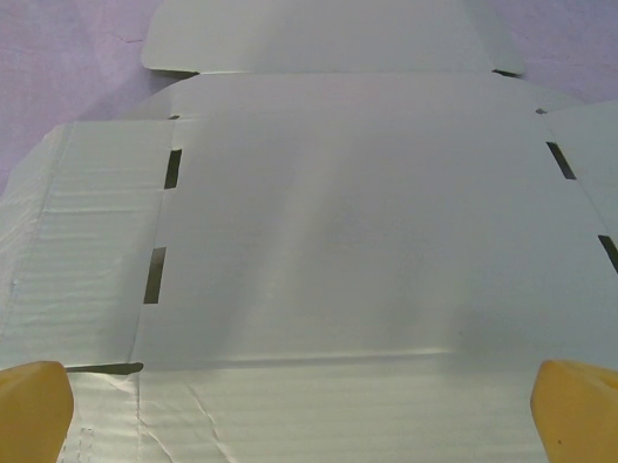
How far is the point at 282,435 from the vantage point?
11.8 centimetres

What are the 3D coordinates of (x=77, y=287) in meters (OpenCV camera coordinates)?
(-0.068, 0.017, 0.134)

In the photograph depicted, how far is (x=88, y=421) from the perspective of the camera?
121 mm

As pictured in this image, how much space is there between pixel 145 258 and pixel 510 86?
0.178 meters

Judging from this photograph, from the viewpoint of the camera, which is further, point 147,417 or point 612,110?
point 612,110

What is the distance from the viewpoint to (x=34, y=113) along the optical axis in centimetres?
22.1

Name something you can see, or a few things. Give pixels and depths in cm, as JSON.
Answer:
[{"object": "matte green slotted blank", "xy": [339, 250], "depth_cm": 14.3}]

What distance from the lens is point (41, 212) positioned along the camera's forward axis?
0.497 feet

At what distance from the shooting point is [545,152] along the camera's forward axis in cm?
17.5

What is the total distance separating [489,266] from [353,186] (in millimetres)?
51

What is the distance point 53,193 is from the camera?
156 millimetres

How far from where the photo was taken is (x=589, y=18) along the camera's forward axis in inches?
11.28

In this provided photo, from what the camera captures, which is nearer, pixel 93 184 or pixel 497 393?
pixel 497 393

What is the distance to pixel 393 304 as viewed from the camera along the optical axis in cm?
13.3

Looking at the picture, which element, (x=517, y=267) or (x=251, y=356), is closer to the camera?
(x=251, y=356)

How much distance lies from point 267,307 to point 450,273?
5.6 cm

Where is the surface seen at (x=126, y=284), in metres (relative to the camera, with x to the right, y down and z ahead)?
(-0.054, 0.015, 0.134)

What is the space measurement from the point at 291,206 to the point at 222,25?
137 millimetres
